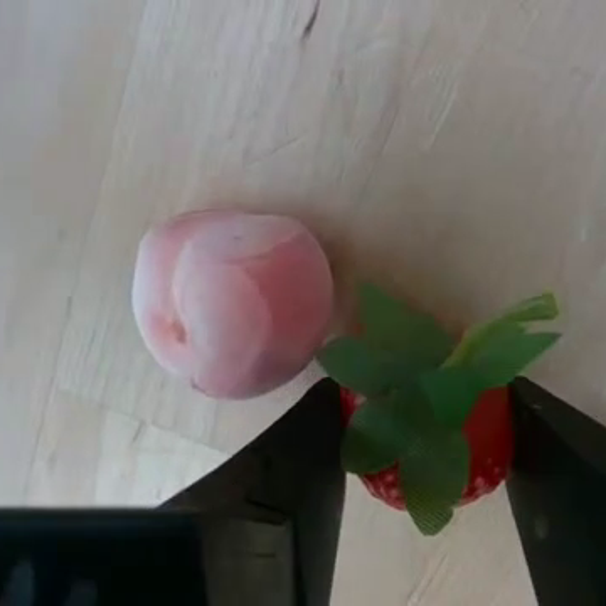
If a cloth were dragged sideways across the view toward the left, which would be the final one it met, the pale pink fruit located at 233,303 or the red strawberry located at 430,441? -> The pale pink fruit.
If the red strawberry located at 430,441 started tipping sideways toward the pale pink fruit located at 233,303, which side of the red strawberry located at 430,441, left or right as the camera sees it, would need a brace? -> Left.
